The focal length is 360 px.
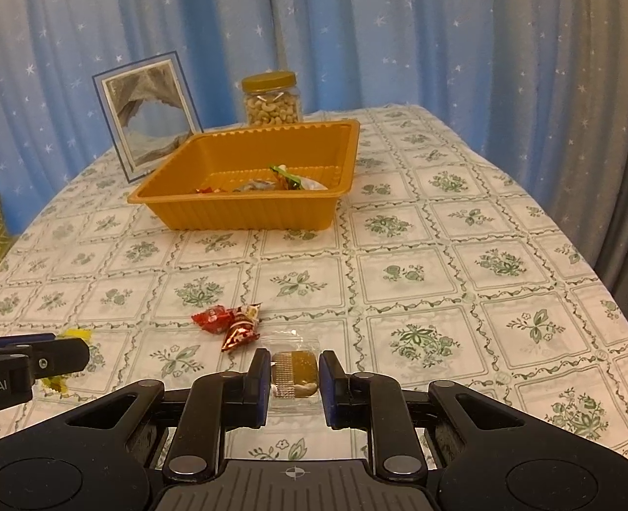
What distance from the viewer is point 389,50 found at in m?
0.782

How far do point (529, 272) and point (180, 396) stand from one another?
13.37 inches

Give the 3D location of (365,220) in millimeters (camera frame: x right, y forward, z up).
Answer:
(60, 424, 40)

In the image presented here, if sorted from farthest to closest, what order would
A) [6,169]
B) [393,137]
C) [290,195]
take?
1. [6,169]
2. [393,137]
3. [290,195]

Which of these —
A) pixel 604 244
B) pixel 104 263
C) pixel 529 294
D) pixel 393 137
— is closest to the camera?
pixel 529 294

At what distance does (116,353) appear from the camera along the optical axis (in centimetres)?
29.5

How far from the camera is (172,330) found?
31.4 cm

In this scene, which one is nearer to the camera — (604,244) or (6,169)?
(6,169)

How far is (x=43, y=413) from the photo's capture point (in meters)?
0.238

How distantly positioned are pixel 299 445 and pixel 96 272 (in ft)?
1.120

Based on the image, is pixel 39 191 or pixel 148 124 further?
pixel 39 191

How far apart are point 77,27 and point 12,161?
0.551 m

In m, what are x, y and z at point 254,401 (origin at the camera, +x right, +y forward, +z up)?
(-0.014, 0.086, -0.036)

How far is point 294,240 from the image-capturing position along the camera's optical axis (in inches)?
16.11

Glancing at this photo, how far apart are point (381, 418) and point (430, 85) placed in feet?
3.214

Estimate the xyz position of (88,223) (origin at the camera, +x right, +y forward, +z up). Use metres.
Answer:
(-0.364, 0.516, 0.056)

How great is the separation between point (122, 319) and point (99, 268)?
0.125 m

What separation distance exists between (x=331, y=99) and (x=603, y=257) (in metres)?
1.179

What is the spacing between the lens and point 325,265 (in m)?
0.366

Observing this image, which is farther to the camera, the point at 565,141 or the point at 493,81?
the point at 565,141

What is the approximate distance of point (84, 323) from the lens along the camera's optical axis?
0.330 meters

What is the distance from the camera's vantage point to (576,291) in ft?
0.936

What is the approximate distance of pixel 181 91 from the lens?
2.056 feet
